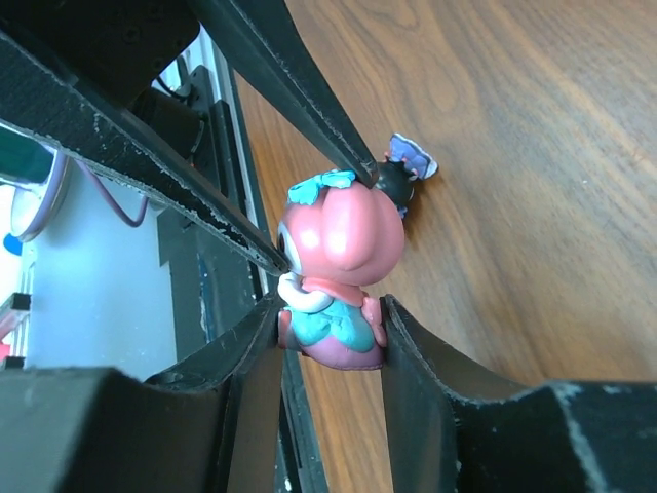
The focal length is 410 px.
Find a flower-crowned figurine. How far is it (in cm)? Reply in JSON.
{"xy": [341, 230], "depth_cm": 10.0}
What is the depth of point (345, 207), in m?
0.102
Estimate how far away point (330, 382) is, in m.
0.272
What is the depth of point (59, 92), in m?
0.079
